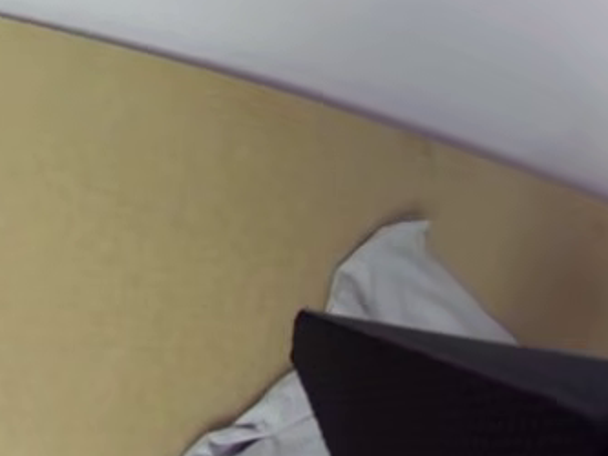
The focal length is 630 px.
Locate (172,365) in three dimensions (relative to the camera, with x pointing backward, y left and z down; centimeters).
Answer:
(-43.5, 8.9, 9.9)

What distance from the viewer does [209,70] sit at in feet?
1.79

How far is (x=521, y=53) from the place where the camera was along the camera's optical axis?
56.0 cm

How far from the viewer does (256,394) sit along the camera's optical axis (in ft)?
1.50

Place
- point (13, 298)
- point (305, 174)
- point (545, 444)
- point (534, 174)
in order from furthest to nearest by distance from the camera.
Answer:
point (534, 174)
point (305, 174)
point (13, 298)
point (545, 444)

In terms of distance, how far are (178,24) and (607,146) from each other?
1.767 ft

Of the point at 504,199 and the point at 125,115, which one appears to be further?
the point at 504,199

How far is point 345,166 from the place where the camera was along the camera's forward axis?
581 mm

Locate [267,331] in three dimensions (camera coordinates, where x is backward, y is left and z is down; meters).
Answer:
(-0.482, 0.026, 0.079)

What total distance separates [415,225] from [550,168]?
29.2 cm

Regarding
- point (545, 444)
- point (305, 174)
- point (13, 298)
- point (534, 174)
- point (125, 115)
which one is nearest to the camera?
point (545, 444)

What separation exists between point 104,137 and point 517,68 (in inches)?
15.49

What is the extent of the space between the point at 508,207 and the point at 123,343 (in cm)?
44.6

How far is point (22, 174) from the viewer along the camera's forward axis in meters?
0.43

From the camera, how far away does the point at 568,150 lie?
2.368 feet

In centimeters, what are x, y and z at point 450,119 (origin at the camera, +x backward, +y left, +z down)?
(-65.8, -16.0, -11.0)

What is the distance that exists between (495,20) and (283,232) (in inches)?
10.30

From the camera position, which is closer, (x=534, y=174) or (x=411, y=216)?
(x=411, y=216)

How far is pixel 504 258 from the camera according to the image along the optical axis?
2.113ft

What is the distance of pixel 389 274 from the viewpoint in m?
0.55

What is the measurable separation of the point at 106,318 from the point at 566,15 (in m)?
0.46

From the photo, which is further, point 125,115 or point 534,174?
point 534,174

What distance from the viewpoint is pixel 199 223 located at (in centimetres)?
48.6
